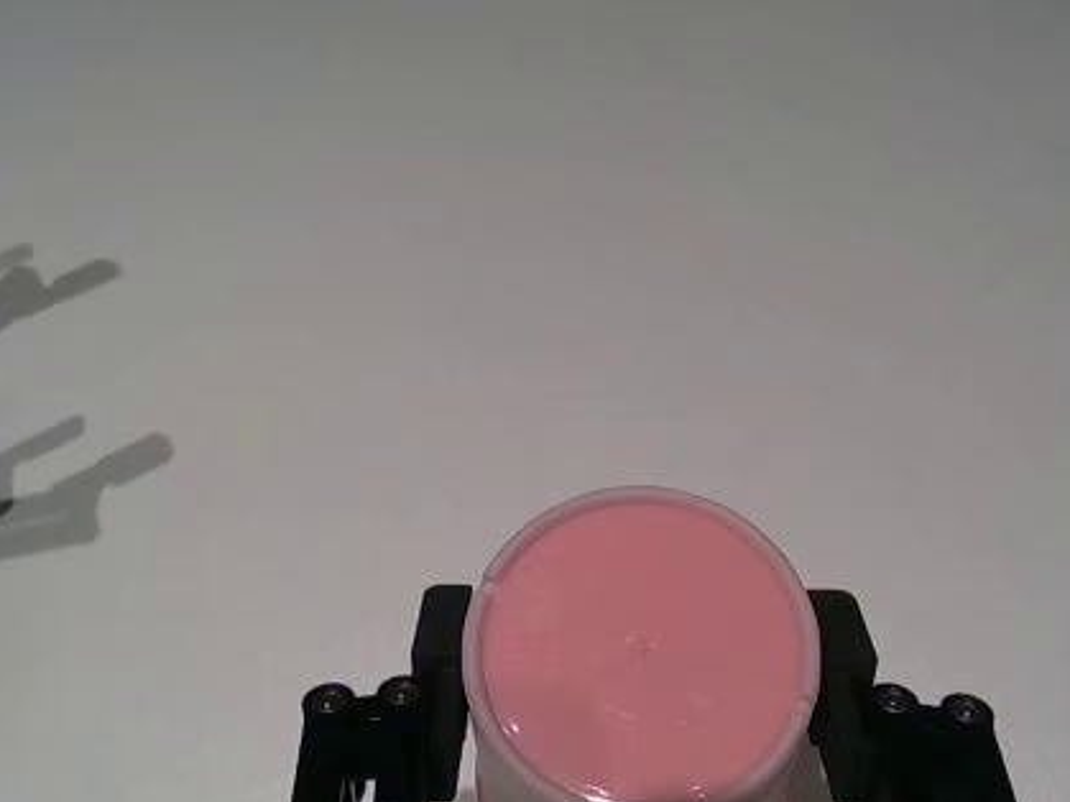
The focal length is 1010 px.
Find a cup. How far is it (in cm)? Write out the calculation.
Pixel: (639, 675)
Edge pixels: (463, 662), (820, 659)
Size in the image = sqrt((820 - 463)^2 + (662 - 659)^2) = 357 px
Real size: about 5.5 cm
Distance from the camera = focal length * real size / size in the image = 1010 * 5.5 / 357 = 15.6 cm
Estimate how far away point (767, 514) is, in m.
0.263
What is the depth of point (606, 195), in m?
0.320
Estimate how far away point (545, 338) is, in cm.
29.8
